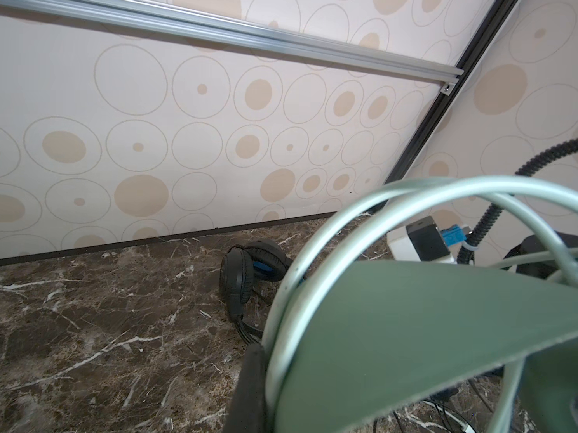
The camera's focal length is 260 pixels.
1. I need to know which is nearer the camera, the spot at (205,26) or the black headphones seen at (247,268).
spot at (205,26)
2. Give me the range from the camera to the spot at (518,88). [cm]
63.1
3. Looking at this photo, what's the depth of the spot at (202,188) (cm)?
60.1
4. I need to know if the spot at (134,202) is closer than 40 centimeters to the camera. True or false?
False
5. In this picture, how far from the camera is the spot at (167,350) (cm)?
44.1
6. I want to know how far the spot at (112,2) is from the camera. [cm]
30.5
